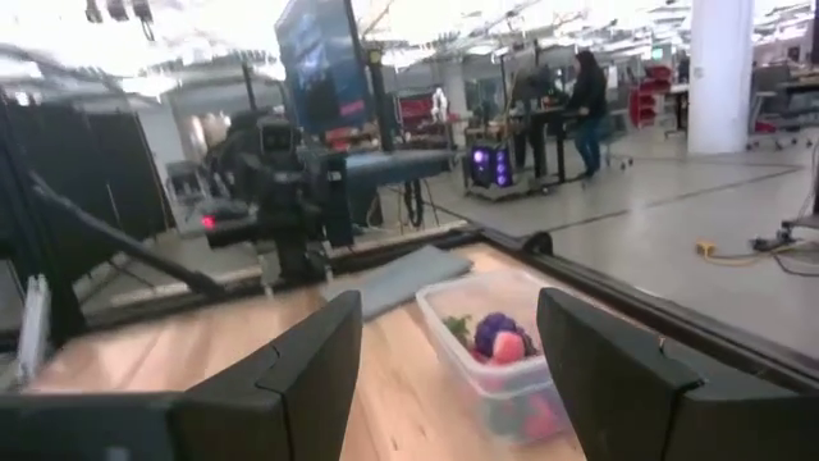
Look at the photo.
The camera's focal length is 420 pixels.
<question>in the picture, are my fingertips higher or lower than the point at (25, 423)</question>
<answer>higher</answer>
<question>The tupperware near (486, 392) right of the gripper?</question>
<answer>yes</answer>
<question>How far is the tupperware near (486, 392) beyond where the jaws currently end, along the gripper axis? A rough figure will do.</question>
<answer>about 6in</answer>
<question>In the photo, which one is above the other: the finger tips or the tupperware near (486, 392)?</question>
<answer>the finger tips</answer>
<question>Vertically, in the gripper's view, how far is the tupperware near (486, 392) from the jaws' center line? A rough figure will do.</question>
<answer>down by 6in</answer>
